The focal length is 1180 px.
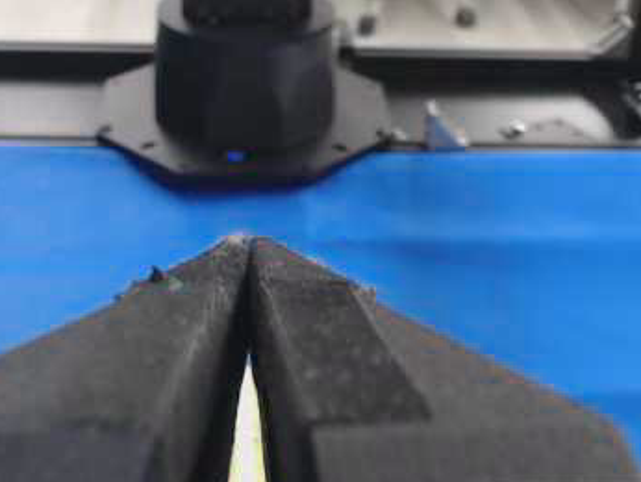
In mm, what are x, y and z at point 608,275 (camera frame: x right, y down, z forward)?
(167, 20, 700)

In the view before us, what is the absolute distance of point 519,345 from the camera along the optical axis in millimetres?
147

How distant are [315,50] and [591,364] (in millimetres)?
664

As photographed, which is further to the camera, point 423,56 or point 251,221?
point 423,56

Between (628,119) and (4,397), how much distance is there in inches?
34.10

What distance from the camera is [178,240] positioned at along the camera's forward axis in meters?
0.713

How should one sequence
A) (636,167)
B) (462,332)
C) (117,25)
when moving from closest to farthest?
(462,332)
(636,167)
(117,25)

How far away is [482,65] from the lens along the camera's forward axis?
0.942 metres

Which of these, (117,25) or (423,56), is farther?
(117,25)

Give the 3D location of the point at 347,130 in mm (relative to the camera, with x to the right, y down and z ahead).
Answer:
(18, -76, 818)

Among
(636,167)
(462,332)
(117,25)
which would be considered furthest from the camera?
(117,25)

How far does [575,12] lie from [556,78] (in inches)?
99.95

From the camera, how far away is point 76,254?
0.694 metres

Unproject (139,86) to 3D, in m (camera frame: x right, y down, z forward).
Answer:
(-0.133, -0.114, 0.864)

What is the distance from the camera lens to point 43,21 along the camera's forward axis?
311.4 cm

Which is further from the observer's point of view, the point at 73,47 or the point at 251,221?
the point at 73,47

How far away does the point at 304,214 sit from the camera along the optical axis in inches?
29.38

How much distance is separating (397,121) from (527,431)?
2.666 feet

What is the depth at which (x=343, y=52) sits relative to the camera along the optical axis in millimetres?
939

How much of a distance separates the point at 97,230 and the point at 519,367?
592mm

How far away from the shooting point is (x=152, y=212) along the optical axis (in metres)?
0.740

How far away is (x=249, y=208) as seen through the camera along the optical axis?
2.454ft

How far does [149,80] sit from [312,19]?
15.6 cm
